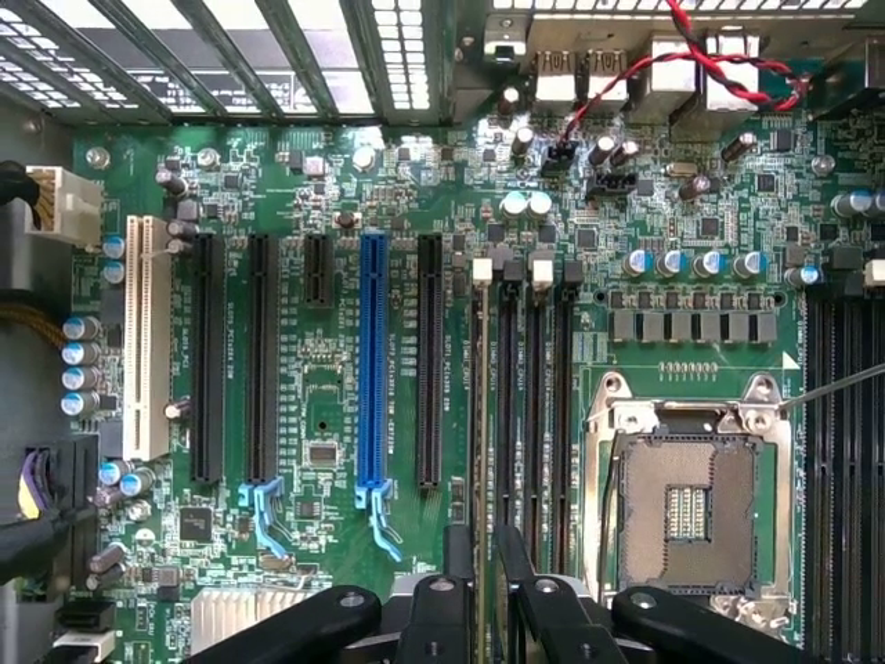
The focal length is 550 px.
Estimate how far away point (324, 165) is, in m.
0.204
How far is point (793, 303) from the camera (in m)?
0.202
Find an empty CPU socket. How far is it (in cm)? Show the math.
Position in the image: (687, 505)
Endpoints: (622, 511), (751, 515)
Apparent size = sqrt((751 - 622)^2 + (515 - 511)^2) = 129 px
Real size: about 4.8 cm
Distance = focal length * real size / apparent size = 550 * 4.8 / 129 = 20.5 cm
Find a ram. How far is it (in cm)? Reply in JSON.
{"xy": [483, 401], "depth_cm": 20.0}
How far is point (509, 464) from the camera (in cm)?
20.0
